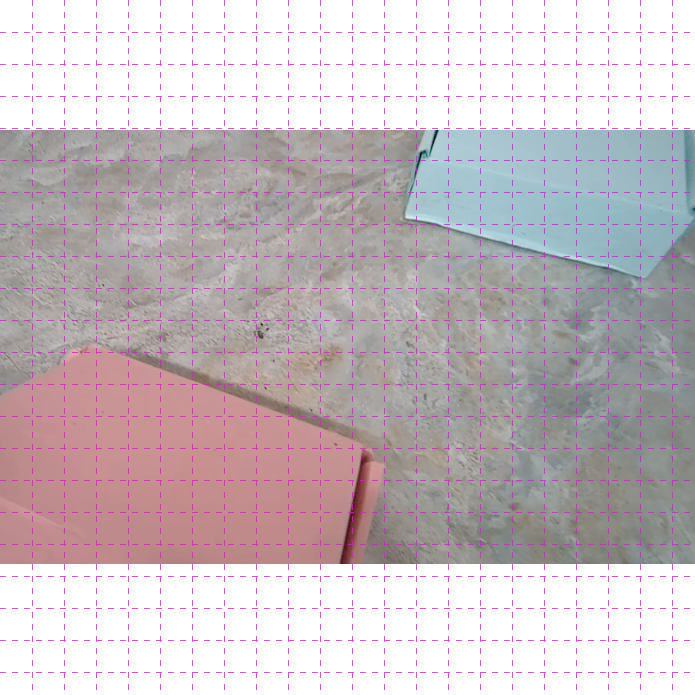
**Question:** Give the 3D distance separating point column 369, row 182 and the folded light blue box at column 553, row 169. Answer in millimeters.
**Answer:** 116 mm

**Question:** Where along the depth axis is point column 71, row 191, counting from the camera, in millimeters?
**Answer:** 324 mm

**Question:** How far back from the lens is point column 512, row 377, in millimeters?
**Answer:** 285 mm

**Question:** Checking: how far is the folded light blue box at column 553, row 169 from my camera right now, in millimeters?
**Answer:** 321 mm

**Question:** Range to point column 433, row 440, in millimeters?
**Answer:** 256 mm

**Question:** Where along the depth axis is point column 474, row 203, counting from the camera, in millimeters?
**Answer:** 330 mm

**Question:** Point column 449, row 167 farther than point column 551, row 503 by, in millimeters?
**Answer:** 71 mm

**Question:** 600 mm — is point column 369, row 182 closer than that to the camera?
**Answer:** Yes

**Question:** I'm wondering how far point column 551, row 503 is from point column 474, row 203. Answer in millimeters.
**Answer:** 179 mm

